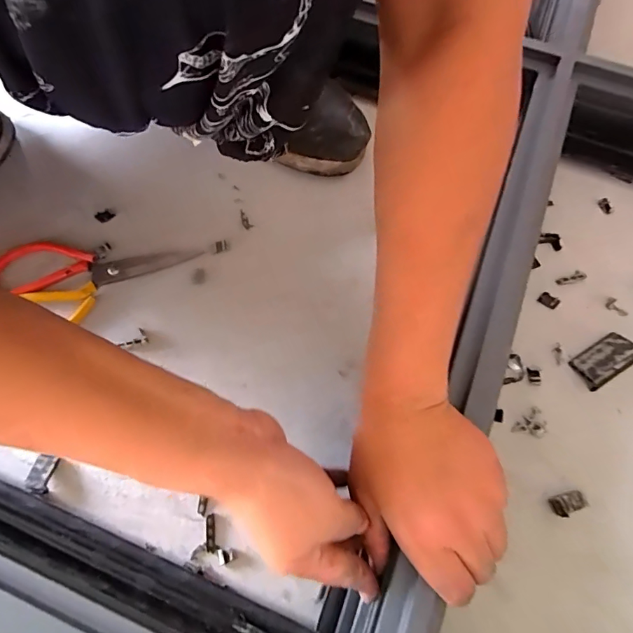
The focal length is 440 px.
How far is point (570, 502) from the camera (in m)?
0.341
